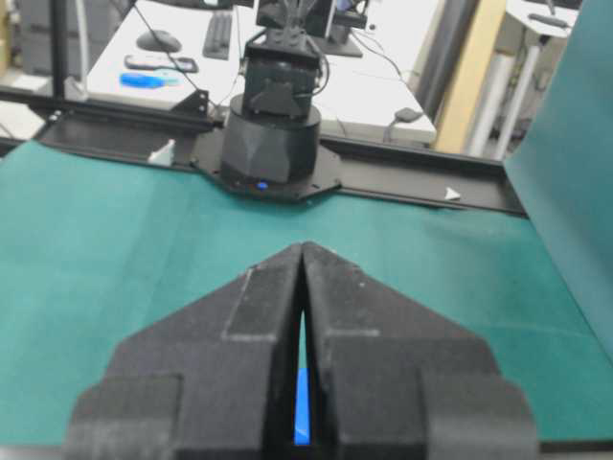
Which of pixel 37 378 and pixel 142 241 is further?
pixel 142 241

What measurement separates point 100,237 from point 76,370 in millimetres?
204

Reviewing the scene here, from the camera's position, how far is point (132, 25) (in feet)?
4.879

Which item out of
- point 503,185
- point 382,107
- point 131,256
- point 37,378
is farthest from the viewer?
point 382,107

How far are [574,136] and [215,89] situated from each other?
67.1cm

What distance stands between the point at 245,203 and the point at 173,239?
0.417 feet

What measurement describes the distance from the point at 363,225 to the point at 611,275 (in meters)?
0.285

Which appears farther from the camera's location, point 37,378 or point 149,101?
point 149,101

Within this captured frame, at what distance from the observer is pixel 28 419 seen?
46.1 centimetres

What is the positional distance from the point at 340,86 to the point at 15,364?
38.16 inches

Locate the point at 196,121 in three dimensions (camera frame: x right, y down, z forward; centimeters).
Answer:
(-16.6, -18.5, 97.6)

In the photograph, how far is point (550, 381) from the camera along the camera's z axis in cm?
57.7

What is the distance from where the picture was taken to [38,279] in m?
0.603

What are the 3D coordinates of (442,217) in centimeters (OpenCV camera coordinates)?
(18.8, -3.0, 83.2)

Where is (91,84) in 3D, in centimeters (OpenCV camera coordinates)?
(-37.5, -27.5, 110.7)

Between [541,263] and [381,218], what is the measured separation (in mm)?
203

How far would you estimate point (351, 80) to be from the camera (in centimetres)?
136.5

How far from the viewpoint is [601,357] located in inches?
24.32

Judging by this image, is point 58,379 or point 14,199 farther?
point 14,199

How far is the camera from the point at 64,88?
107.9 centimetres

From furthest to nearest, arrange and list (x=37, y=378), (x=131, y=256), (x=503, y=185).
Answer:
(x=503, y=185)
(x=131, y=256)
(x=37, y=378)

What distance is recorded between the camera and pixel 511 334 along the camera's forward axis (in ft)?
2.064

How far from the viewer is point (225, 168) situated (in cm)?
82.0
